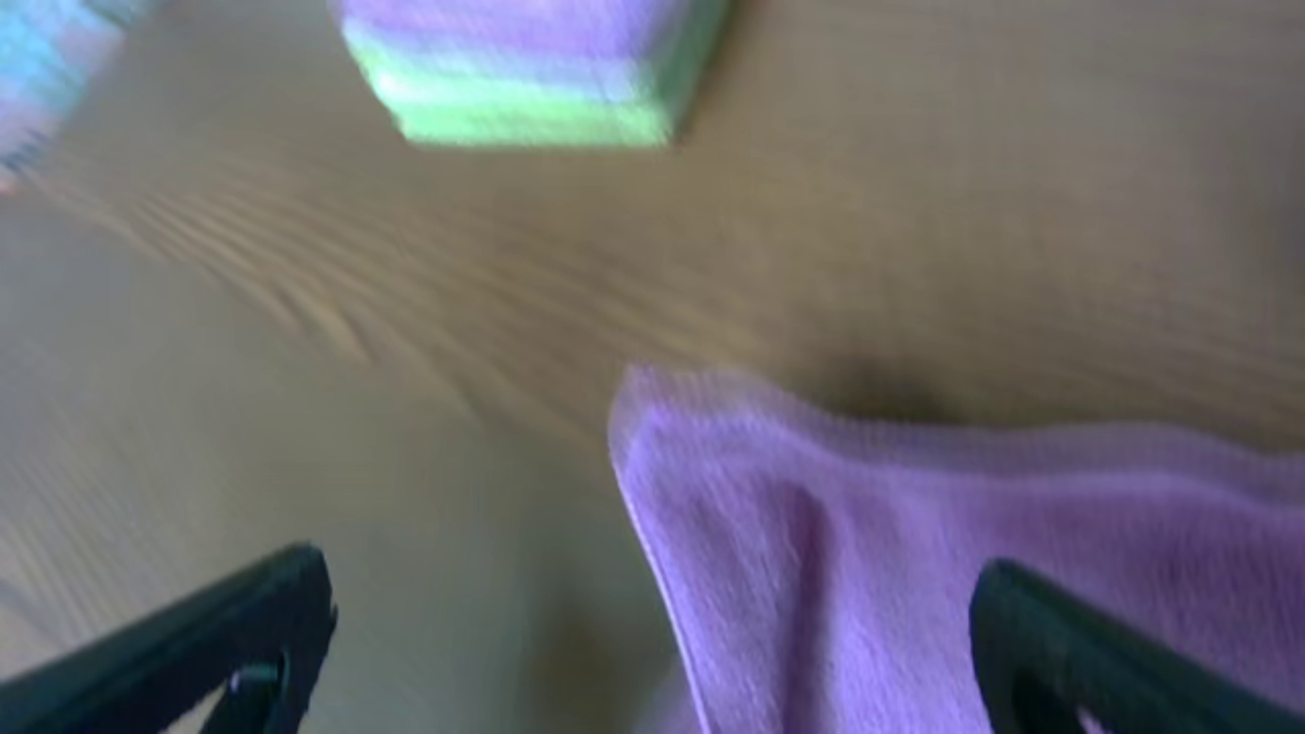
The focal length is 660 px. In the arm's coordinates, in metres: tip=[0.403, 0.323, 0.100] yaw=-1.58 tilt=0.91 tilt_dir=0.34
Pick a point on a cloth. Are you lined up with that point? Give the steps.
Cloth: pixel (822, 520)
Spot straight below the gripper: (794, 628)
Error right in the image: about 0.010 m
Error up in the image: about 0.027 m
Image right, in the arm's axes = (cos(yaw), sin(yaw)) = (cos(-1.58), sin(-1.58)) = (-0.009, -1.000)
Image up, in the arm's axes = (-sin(yaw), cos(yaw)) = (1.000, -0.009)
Move = error right * image right + error up * image up = 0.010 * (-0.009, -1.000) + 0.027 * (1.000, -0.009) = (0.027, -0.010) m
New position = tip + move = (0.403, 0.323) + (0.027, -0.010) = (0.430, 0.313) m
Distance to move = sqrt(0.027^2 + (-0.010)^2) = 0.029 m
Lined up (within 0.02 m)? 0.029 >= 0.02, so no
